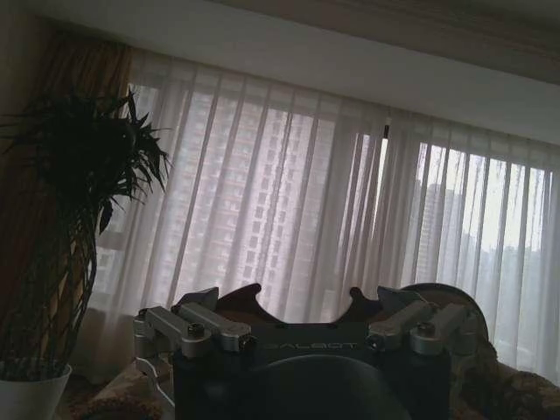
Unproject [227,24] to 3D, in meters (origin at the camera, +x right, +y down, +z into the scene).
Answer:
(-0.298, -1.030, 1.858)

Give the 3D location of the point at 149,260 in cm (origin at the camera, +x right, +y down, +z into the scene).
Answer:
(-90.7, 31.4, 235.1)

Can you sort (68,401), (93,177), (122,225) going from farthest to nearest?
(122,225) > (68,401) > (93,177)

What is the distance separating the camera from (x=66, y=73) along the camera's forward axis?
227.7cm

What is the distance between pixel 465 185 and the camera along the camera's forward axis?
8.820 feet

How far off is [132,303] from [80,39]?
5.976ft

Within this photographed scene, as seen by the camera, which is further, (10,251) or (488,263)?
(488,263)

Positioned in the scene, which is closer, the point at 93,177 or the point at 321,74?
the point at 93,177

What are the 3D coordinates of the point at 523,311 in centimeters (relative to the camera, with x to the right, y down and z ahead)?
(182.7, 73.9, 259.5)

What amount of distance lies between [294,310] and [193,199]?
3.428ft

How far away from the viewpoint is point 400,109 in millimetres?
2695

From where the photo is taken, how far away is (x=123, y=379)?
102.9cm

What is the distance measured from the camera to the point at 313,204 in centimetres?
251.8

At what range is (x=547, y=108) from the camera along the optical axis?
2081mm

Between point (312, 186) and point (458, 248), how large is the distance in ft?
3.96

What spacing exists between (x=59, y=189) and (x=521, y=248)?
3107mm

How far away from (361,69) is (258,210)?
1.13 m

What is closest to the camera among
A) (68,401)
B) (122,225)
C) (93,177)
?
(93,177)

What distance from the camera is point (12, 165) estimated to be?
7.143 ft

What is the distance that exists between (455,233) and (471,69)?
1257mm

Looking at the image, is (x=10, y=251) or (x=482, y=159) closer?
(x=10, y=251)

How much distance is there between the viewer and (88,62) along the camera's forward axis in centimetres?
230.8

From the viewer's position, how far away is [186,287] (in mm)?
2324
